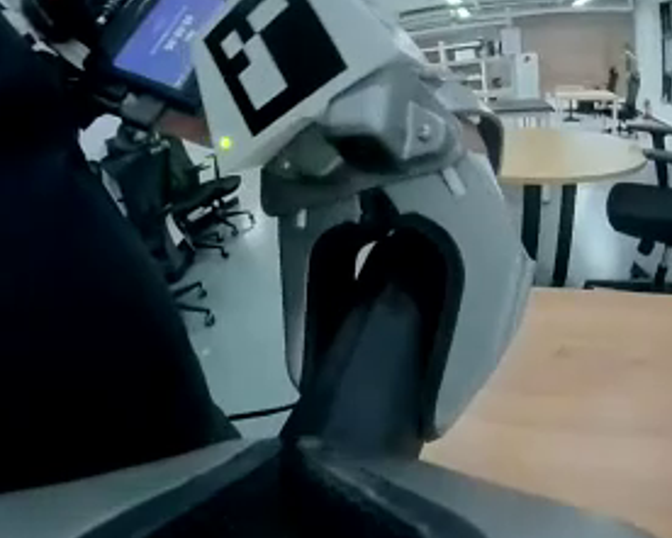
1. Distance from camera to the spot at pixel [322, 405]: does it exceed 9 cm?
1) No 2) Yes
2
2. Distance from camera to the spot at pixel [349, 161]: does it exceed 6.8 cm?
1) No 2) Yes
2
3. Distance from camera to the spot at pixel [356, 10]: does it exceed 30 cm?
1) Yes 2) No
2
4. Distance from camera to the spot at pixel [142, 288]: does it exceed 16 cm?
1) Yes 2) No
1
5. Distance from camera to the spot at pixel [283, 96]: does it exceed 9 cm?
1) Yes 2) No
1
6. Distance from camera to the spot at pixel [454, 101]: does it exceed 9 cm?
1) No 2) Yes
2
